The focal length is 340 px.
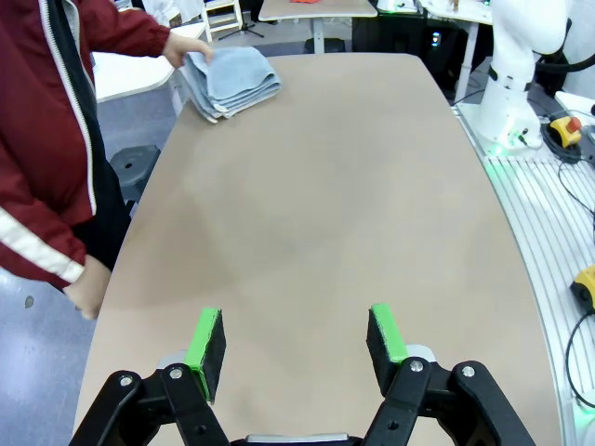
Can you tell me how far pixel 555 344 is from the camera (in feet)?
1.462

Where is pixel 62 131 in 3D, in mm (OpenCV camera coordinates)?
(-324, -135, 375)

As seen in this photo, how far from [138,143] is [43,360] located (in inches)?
63.05

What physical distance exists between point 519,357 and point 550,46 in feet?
2.025

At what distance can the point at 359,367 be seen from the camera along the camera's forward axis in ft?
1.133

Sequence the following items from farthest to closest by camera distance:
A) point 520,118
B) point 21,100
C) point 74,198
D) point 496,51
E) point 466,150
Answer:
point 520,118, point 496,51, point 466,150, point 74,198, point 21,100

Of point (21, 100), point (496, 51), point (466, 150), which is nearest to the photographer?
point (21, 100)

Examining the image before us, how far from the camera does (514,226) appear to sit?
23.91 inches

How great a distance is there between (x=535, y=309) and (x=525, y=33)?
56.2 cm

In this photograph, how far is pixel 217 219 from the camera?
1.622 ft

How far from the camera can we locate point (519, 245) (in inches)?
22.75

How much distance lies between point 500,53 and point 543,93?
2.790m

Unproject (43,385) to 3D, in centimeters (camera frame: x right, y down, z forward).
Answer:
(-119.7, 74.0, 114.2)

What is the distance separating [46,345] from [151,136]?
5.225ft

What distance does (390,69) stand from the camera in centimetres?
76.0

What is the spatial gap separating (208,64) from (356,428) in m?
0.737

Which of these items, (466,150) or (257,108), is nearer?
(466,150)

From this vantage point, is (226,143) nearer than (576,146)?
Yes

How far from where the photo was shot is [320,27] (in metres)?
1.548

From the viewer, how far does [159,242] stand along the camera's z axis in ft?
1.568

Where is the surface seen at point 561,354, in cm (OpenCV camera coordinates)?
(46.5, 22.1, 43.1)

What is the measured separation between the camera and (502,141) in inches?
28.99

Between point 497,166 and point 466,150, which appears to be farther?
point 497,166
